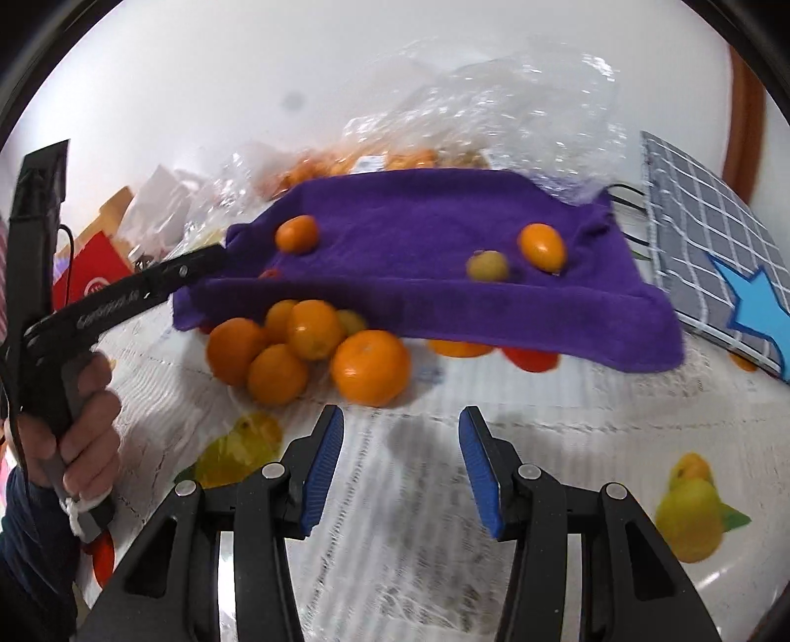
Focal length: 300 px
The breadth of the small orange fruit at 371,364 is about 4.0 cm.
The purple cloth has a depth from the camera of 26.4 cm.
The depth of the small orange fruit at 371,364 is 14.3 cm.
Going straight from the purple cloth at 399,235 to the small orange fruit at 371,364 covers 16.1 cm.
